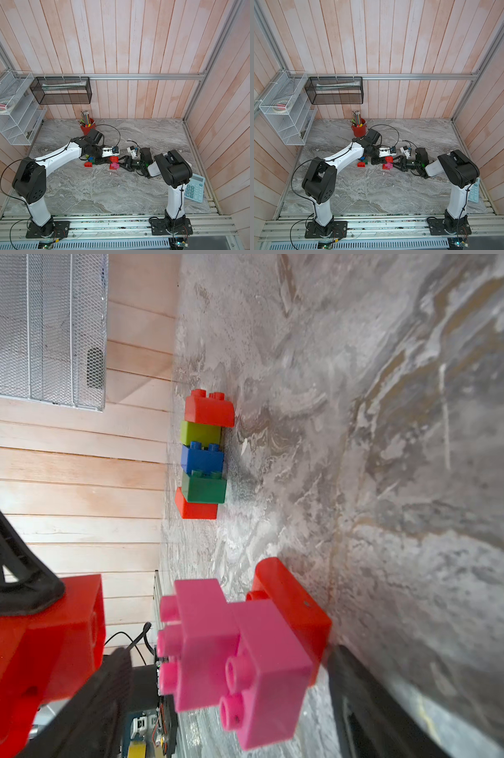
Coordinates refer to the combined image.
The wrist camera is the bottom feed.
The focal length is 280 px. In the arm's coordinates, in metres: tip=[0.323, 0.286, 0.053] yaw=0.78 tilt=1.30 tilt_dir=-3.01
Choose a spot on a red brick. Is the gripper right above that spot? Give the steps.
Red brick: at (290, 603)
Where the gripper would land: (233, 663)
Offset right in the picture ~ -0.011 m (measured in the arm's xy plane; from this camera angle, the point appears right of the landing spot)
Offset up in the picture ~ 0.015 m
Picture right, in the arm's axes = (cos(yaw), sin(yaw)) = (cos(0.78), sin(0.78)) = (0.711, 0.703)
Picture up, in the arm's axes = (-sin(yaw), cos(yaw)) = (-0.703, 0.711)
Move = offset right * picture right + offset up * picture up = -0.011 * (0.711, 0.703) + 0.015 * (-0.703, 0.711) = (-0.018, 0.003) m
New position = tip + move = (0.323, 0.286) + (-0.018, 0.003) = (0.305, 0.289) m
Distance to move = sqrt((-0.018)**2 + 0.003**2) = 0.018 m
Lined up (within 0.02 m)? 0.018 < 0.02, so yes
